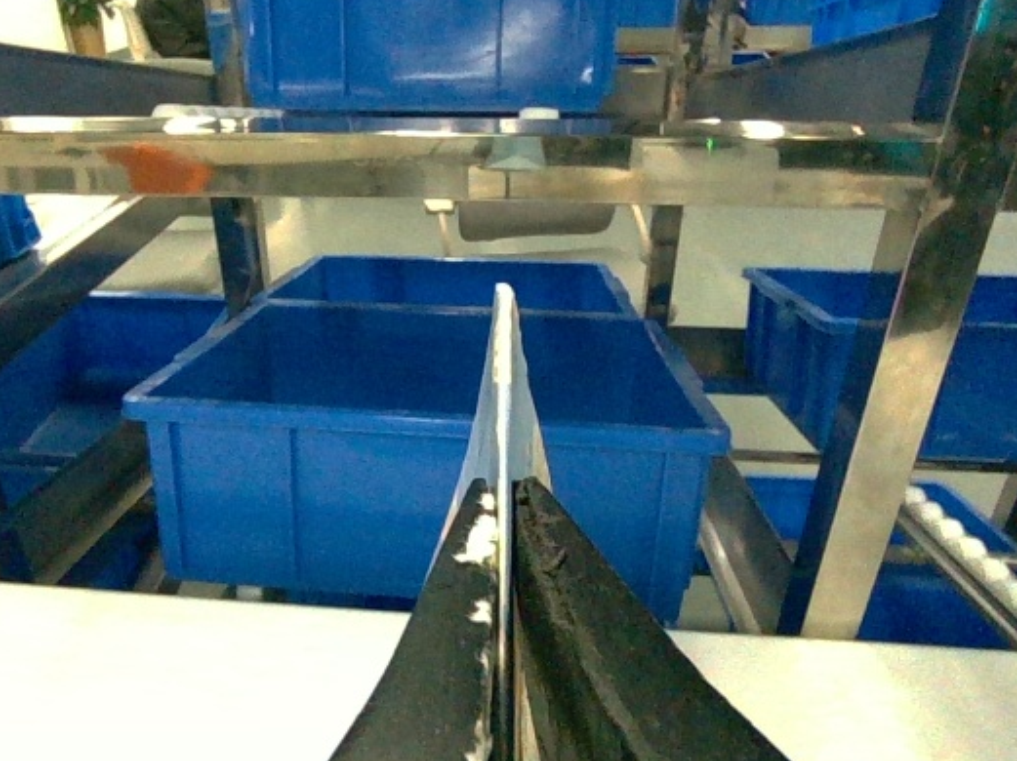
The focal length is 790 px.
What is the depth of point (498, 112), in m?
0.70
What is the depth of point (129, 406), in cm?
62.0
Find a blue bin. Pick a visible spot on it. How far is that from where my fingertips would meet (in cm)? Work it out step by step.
Where the fingertips would meet: pixel (504, 508), depth ~ 10.0 cm
Blue bin: pixel (412, 2), depth ~ 66.6 cm
Forward = object depth - fingertip depth = 66.6 - 10.0 = 56.6 cm
Right of the fingertips ~ -2.9 cm
Down from the fingertips ~ -30.0 cm
Distance = sqrt(forward**2 + right**2 + down**2) = sqrt(56.6**2 + (-2.9)**2 + (-30.0)**2) = 64.1 cm
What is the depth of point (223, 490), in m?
0.64
